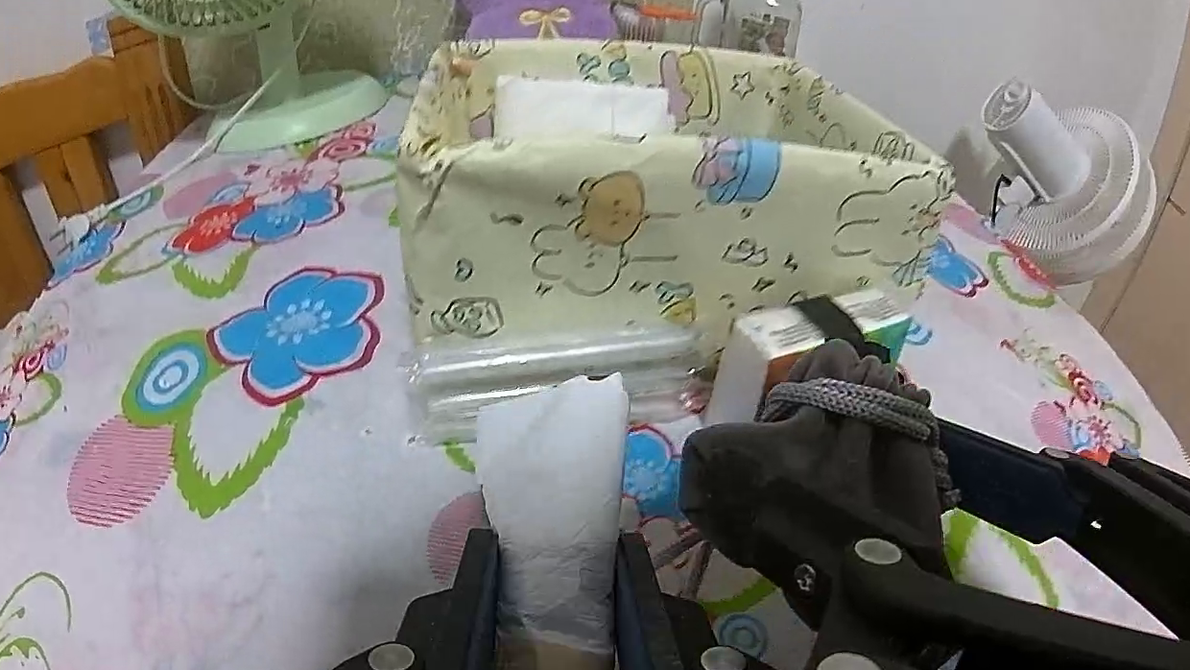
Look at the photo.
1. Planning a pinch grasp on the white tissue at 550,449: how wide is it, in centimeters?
2.6 centimetres.
